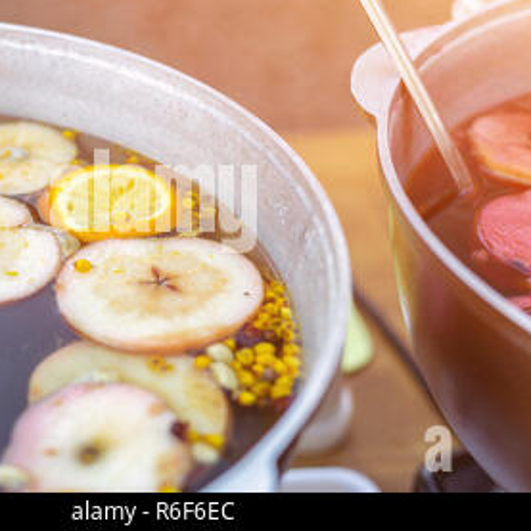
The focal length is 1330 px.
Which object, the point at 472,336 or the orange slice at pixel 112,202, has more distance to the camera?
The orange slice at pixel 112,202, I'd say.
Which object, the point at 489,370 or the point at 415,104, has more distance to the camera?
The point at 415,104, I'd say.
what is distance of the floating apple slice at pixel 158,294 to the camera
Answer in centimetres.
That's 50.9 cm.
